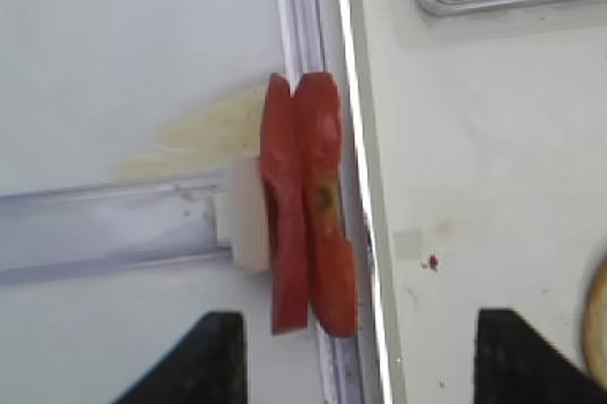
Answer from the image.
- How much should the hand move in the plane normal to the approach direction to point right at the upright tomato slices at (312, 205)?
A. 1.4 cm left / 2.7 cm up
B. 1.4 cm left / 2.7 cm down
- B. 1.4 cm left / 2.7 cm down
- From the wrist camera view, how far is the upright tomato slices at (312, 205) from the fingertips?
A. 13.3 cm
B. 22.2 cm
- A. 13.3 cm
